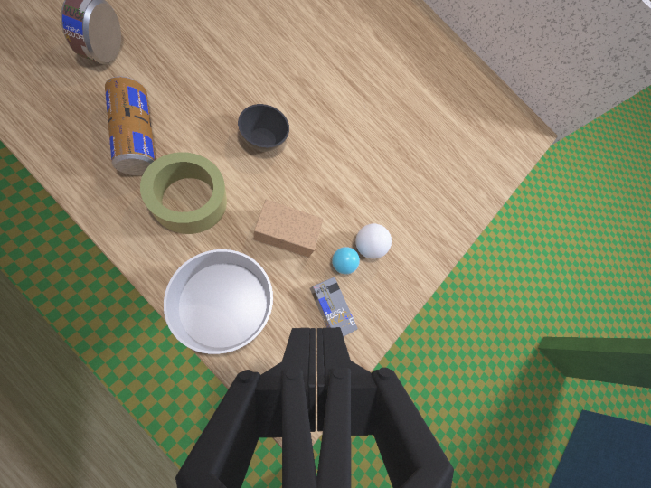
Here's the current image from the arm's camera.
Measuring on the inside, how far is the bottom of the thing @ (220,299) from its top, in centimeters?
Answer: Approximately 6 centimeters.
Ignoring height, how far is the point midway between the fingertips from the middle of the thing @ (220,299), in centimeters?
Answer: Approximately 8 centimeters.
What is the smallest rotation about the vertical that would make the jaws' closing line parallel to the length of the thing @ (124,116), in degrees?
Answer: Approximately 77 deg.
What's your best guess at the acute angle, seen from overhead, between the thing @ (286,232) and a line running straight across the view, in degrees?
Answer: Approximately 15 deg.
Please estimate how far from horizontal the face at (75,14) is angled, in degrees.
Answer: Approximately 29 deg.
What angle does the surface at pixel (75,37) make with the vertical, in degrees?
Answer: Approximately 23 deg.
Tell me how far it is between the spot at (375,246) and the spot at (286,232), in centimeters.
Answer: Approximately 14 centimeters.
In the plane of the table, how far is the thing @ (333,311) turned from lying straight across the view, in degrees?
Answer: Approximately 65 deg.
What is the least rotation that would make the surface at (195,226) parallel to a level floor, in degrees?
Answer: Approximately 90 deg.
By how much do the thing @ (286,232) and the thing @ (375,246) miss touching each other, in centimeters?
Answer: Approximately 6 centimeters.
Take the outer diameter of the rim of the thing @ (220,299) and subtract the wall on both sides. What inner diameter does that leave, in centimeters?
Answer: Approximately 12 centimeters.
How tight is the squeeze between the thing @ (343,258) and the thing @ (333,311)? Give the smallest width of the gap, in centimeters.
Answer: Approximately 1 centimeter.
